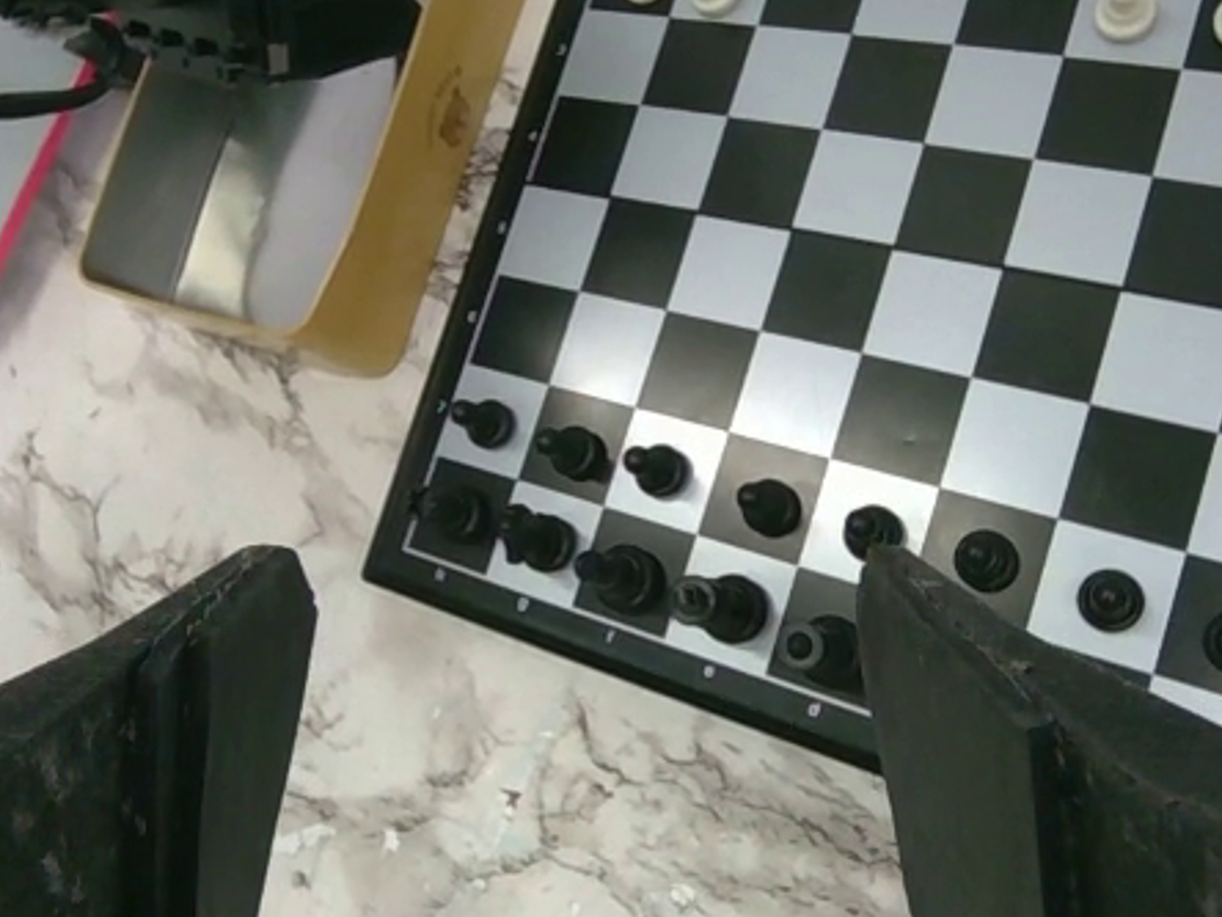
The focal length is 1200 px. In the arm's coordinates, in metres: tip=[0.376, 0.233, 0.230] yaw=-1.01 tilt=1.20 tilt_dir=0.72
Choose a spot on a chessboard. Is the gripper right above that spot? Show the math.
Chessboard: pixel (975, 260)
Spot straight below the gripper: (885, 687)
Offset right in the picture ≈ 0.035 m
Offset up in the picture ≈ 0.116 m
Picture right, in the arm's axes = (cos(yaw), sin(yaw)) = (cos(-1.01), sin(-1.01)) = (0.532, -0.847)
Picture up, in the arm's axes = (-sin(yaw), cos(yaw)) = (0.847, 0.532)
Move = offset right × picture right + offset up × picture up = 0.035 × (0.532, -0.847) + 0.116 × (0.847, 0.532) = (0.117, 0.032) m
Goal = tip + move = (0.376, 0.233) + (0.117, 0.032) = (0.493, 0.265) m
Distance to move = √(0.117² + 0.032²) = 0.121 m
Lined up (within 0.02 m)? 0.121 ≥ 0.02, so no
